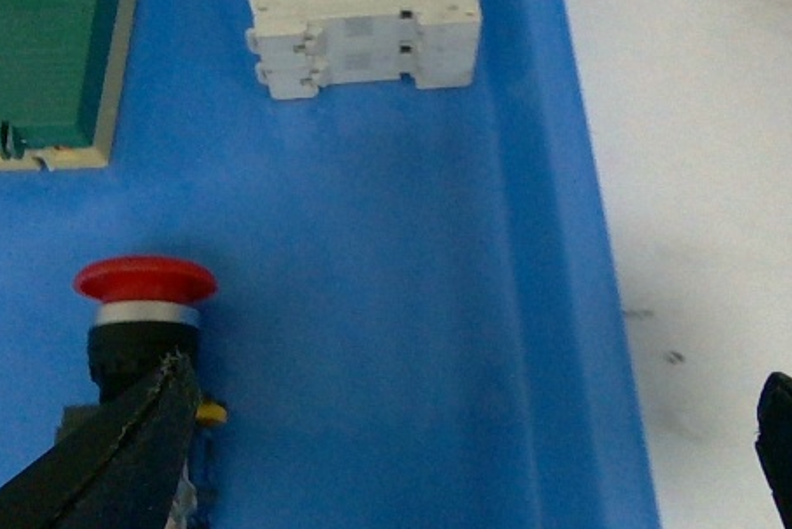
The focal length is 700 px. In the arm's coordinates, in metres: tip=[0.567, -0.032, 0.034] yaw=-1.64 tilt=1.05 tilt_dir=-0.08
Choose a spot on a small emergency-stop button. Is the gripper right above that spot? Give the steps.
Small emergency-stop button: at (147, 285)
Spot straight below the gripper: (419, 490)
Gap right in the image: about -0.074 m
Gap up in the image: about 0.044 m
Image right, in the arm's axes = (cos(yaw), sin(yaw)) = (cos(-1.64), sin(-1.64)) = (-0.069, -0.998)
Image up, in the arm's axes = (-sin(yaw), cos(yaw)) = (0.998, -0.069)
Move = gap right * image right + gap up * image up = -0.074 * (-0.069, -0.998) + 0.044 * (0.998, -0.069) = (0.049, 0.071) m
New position = tip + move = (0.567, -0.032) + (0.049, 0.071) = (0.616, 0.039) m
Length of the move = sqrt(0.049^2 + 0.071^2) = 0.086 m
Lined up (within 0.02 m)? 0.086 >= 0.02, so no
